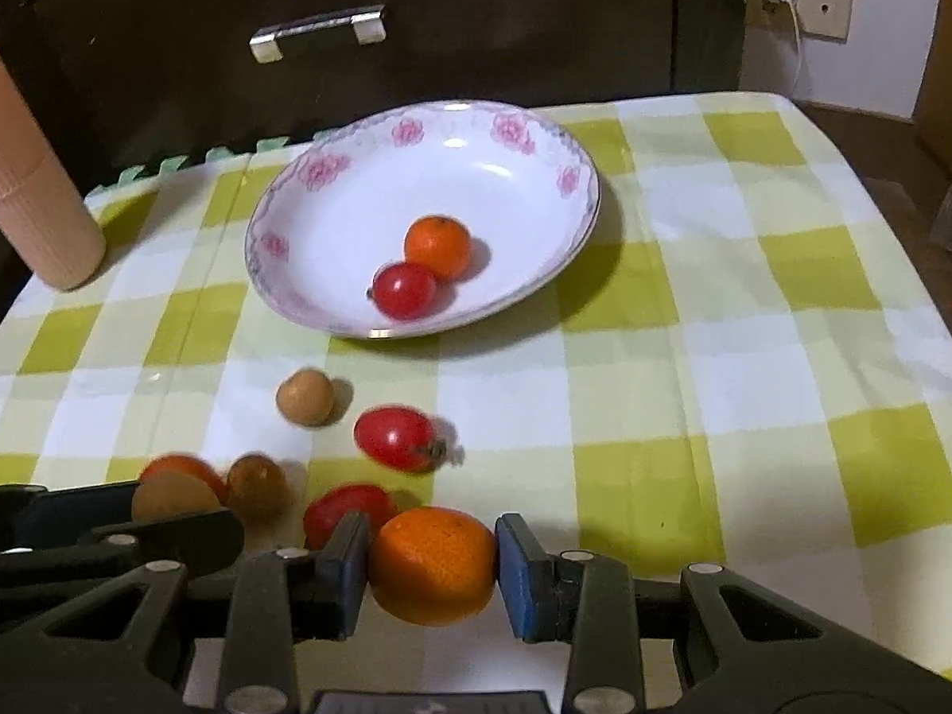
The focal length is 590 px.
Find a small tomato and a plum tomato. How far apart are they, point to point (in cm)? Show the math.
Small tomato: pixel (405, 291), depth ≈ 25.9 cm
Plum tomato: pixel (397, 438), depth ≈ 22.7 cm
Offset across the image ≈ 6.2 cm
Depth offset = 25.9 - 22.7 = 3.2 cm
Distance = √(offset across the image² + depth offset²) = √(6.2² + 3.2²) = 7.0 cm
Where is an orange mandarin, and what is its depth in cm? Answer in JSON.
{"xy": [434, 563], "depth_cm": 12.5}
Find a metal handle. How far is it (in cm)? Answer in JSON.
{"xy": [317, 32], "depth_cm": 31.9}
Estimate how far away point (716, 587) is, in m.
0.080
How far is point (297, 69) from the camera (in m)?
0.358
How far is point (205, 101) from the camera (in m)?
0.381
